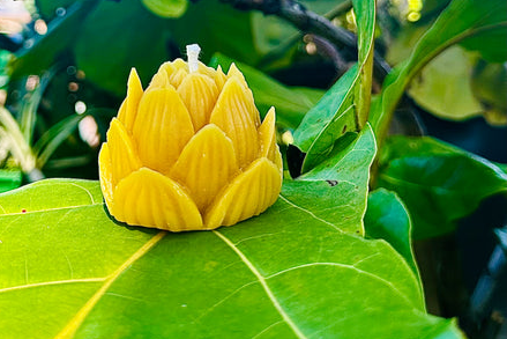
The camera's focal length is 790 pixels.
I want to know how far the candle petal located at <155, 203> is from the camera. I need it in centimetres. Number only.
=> 25.1
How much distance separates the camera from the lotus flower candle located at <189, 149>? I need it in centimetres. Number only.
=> 25.5
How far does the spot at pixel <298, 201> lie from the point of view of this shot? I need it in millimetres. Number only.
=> 267
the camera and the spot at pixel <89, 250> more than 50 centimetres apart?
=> No
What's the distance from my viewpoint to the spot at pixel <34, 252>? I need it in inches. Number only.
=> 9.7
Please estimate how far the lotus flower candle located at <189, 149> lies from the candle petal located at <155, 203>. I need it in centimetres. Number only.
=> 2.0
